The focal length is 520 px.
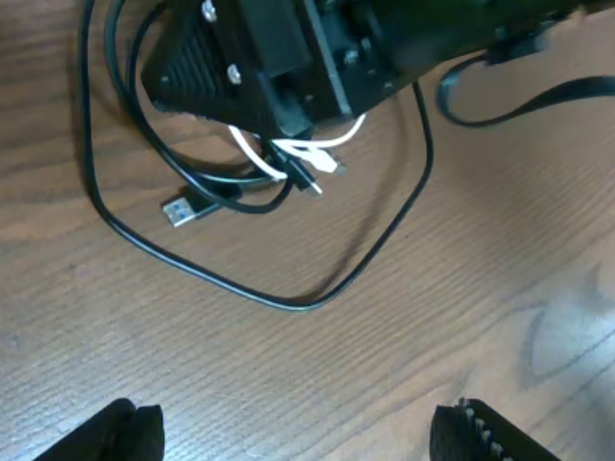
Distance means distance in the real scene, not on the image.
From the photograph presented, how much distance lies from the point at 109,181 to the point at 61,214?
0.090 ft

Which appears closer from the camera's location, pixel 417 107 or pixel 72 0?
pixel 72 0

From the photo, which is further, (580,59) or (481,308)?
(580,59)

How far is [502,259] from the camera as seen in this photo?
1.202 feet

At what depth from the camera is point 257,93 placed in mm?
161

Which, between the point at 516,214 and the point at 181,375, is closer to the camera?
the point at 181,375

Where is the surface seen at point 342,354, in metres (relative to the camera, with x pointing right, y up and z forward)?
(0.020, -0.072, 0.297)

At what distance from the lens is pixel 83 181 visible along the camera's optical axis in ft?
0.805

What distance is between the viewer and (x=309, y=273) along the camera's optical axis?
294 millimetres

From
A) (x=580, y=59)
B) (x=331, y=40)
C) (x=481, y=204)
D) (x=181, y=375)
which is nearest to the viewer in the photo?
(x=331, y=40)

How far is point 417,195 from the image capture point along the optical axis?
337mm

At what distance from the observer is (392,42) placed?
0.158 metres

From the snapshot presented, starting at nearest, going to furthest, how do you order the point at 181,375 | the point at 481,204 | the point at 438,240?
the point at 181,375 < the point at 438,240 < the point at 481,204

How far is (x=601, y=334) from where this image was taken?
1.330ft

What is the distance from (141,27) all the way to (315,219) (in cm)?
13.7

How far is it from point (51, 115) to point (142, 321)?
106 millimetres

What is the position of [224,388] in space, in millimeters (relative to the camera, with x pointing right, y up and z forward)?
(-43, -81, 262)

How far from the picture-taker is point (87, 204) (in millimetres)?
244

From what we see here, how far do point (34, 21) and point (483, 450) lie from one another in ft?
0.866

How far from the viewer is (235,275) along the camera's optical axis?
0.274 meters

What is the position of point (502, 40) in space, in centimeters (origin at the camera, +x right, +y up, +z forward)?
(5.6, 5.5, 15.1)

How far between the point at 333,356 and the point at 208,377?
73 millimetres

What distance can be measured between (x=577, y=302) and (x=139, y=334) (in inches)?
12.77
